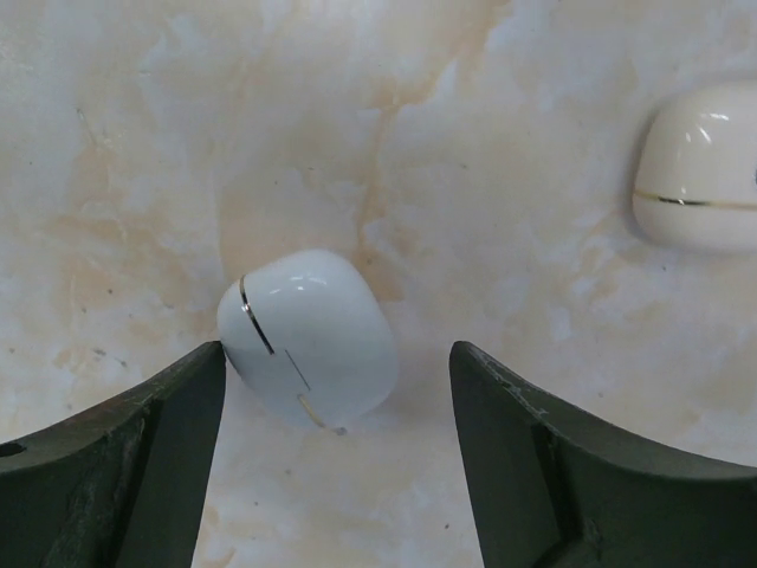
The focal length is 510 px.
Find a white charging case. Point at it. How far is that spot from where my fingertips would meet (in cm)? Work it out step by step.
Where the fingertips would meet: pixel (336, 358), depth ≈ 14.9 cm
White charging case: pixel (745, 162), depth ≈ 12.6 cm
Forward = object depth - fingertip depth = 12.6 - 14.9 = -2.3 cm
Right of the fingertips ≈ 10.3 cm
Down from the fingertips ≈ -5.2 cm
Distance = sqrt(forward^2 + right^2 + down^2) = sqrt((-2.3)^2 + 10.3^2 + (-5.2)^2) = 11.8 cm
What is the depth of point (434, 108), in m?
0.14
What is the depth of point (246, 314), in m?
0.14
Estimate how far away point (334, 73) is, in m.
0.13
